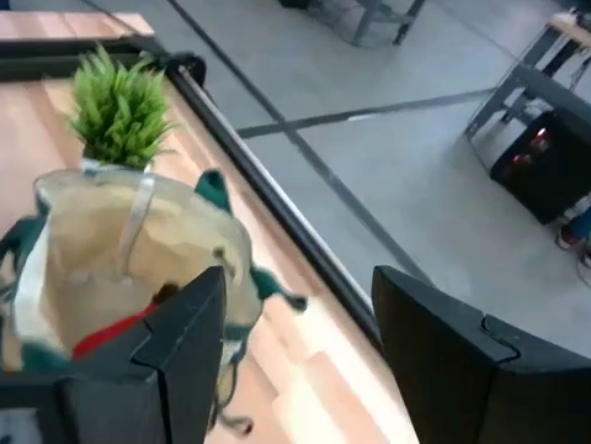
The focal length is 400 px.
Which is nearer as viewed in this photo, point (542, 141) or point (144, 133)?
point (144, 133)

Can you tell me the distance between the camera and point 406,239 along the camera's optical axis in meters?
1.918

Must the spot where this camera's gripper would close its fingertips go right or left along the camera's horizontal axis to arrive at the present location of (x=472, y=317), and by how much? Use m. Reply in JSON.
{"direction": "right", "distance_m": 0.030}

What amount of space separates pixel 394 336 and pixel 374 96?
2.810m

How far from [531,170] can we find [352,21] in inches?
72.16

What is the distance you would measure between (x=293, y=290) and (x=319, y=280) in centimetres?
4.0

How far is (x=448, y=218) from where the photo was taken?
2.140 m

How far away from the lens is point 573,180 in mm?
2245

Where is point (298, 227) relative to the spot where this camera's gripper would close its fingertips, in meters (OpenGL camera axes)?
(-0.001, 0.011, -0.398)

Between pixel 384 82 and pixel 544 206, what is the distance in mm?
1331

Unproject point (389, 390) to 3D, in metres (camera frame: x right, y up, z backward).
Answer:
(0.099, -0.178, -0.431)

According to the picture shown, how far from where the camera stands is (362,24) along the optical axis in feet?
10.065

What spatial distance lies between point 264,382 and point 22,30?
62.0 cm

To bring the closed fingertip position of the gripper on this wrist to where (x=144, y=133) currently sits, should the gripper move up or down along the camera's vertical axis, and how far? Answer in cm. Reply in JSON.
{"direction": "up", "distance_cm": 10.2}

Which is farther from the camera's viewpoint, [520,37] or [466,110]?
[520,37]

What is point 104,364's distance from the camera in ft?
0.186

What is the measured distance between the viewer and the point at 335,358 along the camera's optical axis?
0.431 m

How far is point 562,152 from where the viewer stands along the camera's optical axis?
226.0cm

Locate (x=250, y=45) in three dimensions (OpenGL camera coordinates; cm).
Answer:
(-29.7, 115.6, -258.5)

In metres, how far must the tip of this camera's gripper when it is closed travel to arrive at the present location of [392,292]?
0.024

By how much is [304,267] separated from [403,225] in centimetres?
157.1

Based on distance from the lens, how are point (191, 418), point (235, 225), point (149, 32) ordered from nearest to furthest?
point (191, 418) → point (235, 225) → point (149, 32)

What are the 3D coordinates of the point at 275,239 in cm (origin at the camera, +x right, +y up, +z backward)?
(-2.6, -2.2, -50.5)

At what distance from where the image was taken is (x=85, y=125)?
0.357 m

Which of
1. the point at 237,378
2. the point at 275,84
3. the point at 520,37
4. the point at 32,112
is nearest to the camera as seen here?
the point at 237,378

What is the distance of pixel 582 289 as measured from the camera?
84.44 inches

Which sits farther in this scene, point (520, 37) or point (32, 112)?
point (520, 37)
